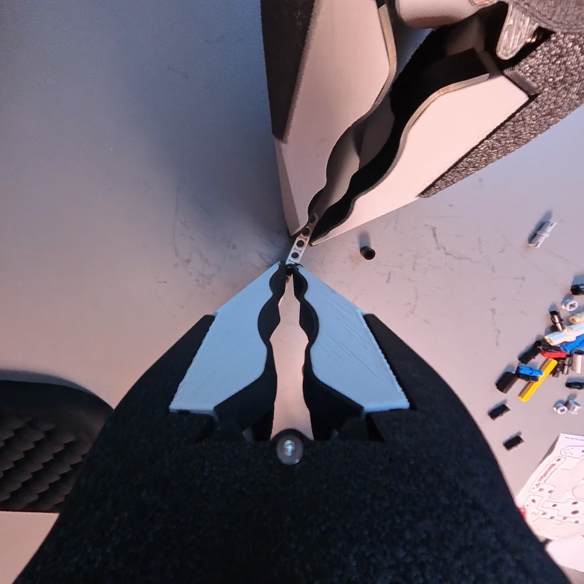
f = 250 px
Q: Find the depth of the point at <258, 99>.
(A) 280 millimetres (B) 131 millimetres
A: (B) 131 millimetres
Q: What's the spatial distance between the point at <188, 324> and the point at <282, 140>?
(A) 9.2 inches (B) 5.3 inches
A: (B) 5.3 inches
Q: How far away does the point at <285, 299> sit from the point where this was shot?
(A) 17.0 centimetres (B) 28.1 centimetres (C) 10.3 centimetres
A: (A) 17.0 centimetres
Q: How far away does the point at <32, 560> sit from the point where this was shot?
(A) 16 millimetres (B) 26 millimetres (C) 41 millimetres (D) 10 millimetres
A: (C) 41 millimetres
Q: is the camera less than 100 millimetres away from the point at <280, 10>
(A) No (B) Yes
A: (B) Yes
